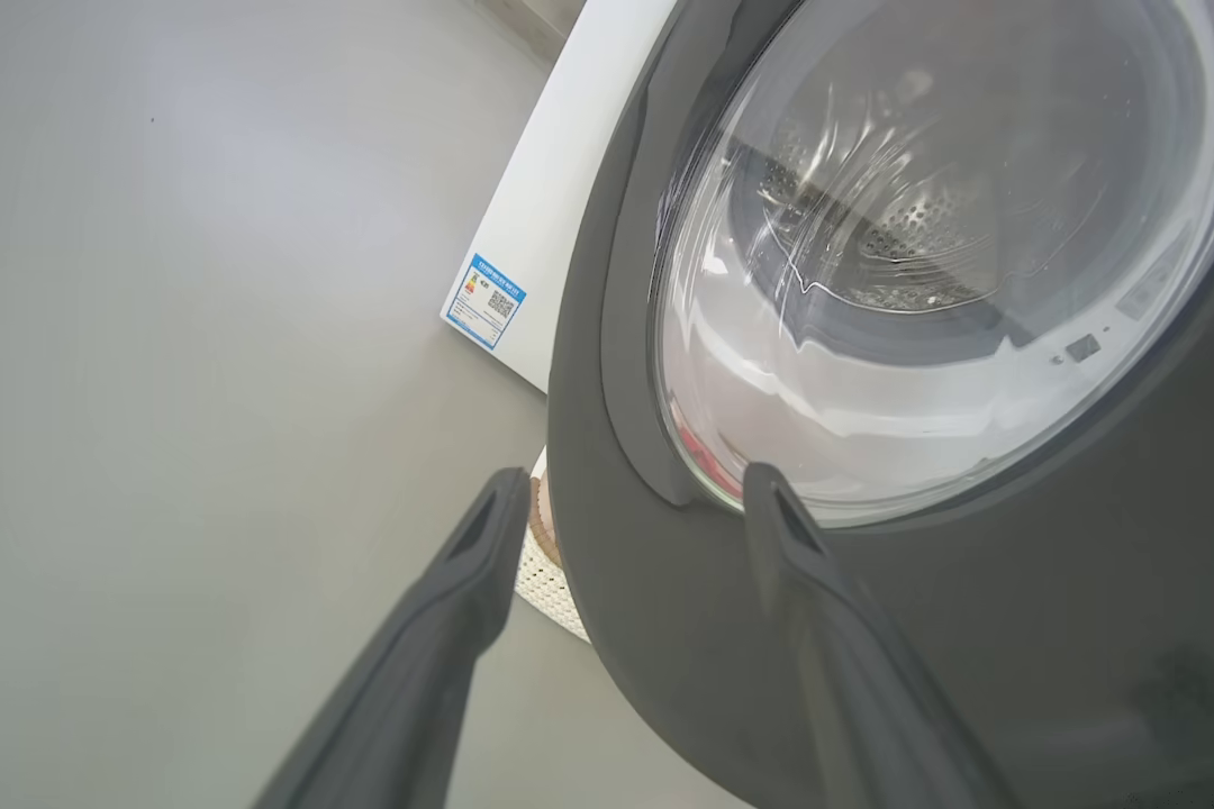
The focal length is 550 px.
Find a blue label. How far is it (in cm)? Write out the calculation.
Pixel: (486, 302)
Edges: (457, 287), (511, 319)
Size in the image = √((511 - 457)² + (319 - 287)²) = 63 px
Actual size ≈ 7.4 cm
Depth = focal length · actual size / size in the image = 550 · 7.4 / 63 = 64.6 cm
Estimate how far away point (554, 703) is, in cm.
56.0
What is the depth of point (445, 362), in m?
0.69
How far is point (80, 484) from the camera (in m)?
0.43
